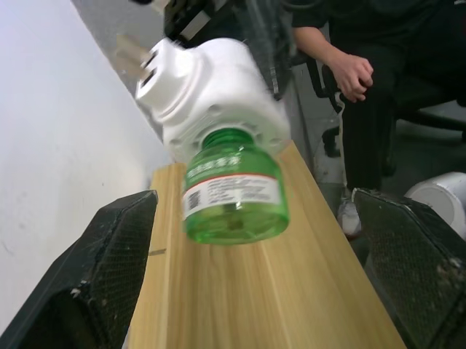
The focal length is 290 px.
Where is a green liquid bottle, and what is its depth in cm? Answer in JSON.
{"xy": [234, 196], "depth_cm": 9.6}
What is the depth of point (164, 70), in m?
0.107
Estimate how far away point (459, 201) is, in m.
0.310
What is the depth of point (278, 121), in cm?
11.9
